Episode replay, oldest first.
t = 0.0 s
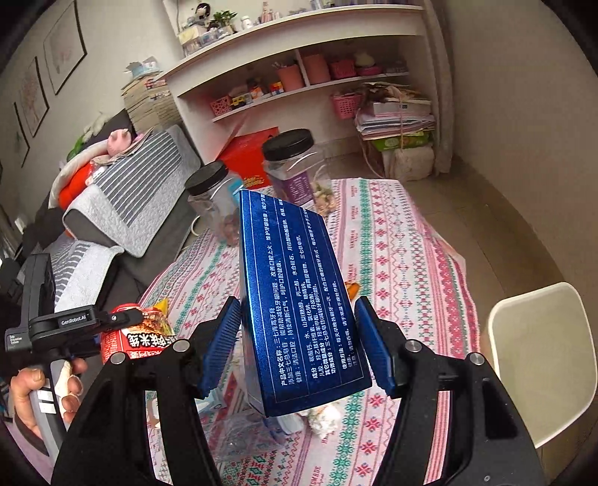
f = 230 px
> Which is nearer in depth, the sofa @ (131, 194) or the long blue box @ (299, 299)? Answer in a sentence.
Of the two, the sofa @ (131, 194) and the long blue box @ (299, 299), the one nearest the camera is the long blue box.
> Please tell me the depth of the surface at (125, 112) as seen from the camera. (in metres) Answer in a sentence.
Looking through the camera, the surface at (125, 112) is about 0.77 m away.
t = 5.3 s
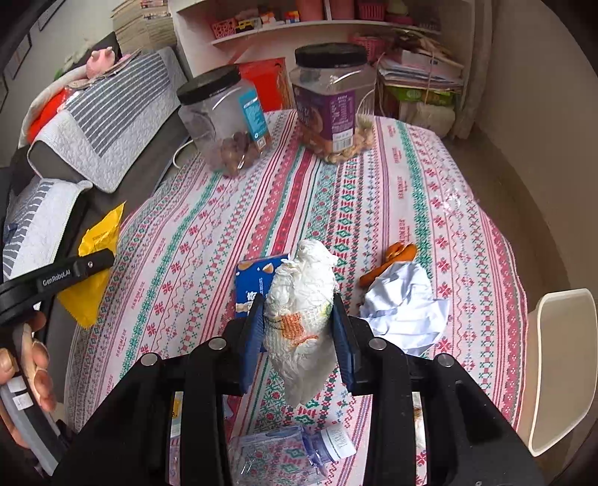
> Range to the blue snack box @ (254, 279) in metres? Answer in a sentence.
Measured from the camera, the blue snack box @ (254, 279) is 0.22 m away.
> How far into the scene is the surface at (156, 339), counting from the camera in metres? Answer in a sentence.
From the viewpoint of this photo, the surface at (156, 339) is 0.22 m away.
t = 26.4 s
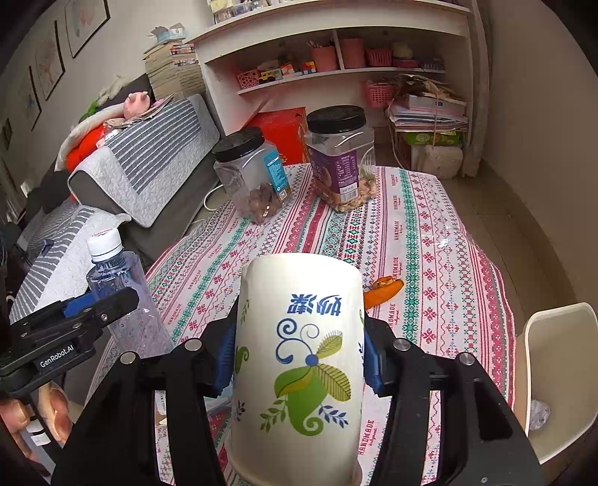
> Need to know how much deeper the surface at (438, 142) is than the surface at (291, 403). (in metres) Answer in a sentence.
The difference in camera distance, the surface at (438, 142) minus the surface at (291, 403), is 0.65 m.
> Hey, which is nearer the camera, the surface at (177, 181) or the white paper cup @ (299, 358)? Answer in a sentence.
In this photo, of the surface at (177, 181) and the white paper cup @ (299, 358), the one closer to the camera is the white paper cup @ (299, 358).
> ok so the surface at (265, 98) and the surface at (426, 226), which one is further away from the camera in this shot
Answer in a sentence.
Of the surface at (265, 98) and the surface at (426, 226), the camera is farther from the surface at (265, 98).
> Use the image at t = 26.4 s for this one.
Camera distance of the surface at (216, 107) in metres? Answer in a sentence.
The picture puts the surface at (216, 107) at a depth of 0.73 m.
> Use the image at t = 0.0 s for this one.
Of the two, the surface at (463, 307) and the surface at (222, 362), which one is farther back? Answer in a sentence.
Of the surface at (463, 307) and the surface at (222, 362), the one with the larger depth is the surface at (463, 307).
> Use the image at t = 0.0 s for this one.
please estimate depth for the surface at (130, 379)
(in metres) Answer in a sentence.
Measured from the camera, the surface at (130, 379) is 0.06 m away.
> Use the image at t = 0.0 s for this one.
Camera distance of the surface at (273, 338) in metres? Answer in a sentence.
From the lens, the surface at (273, 338) is about 0.10 m away.
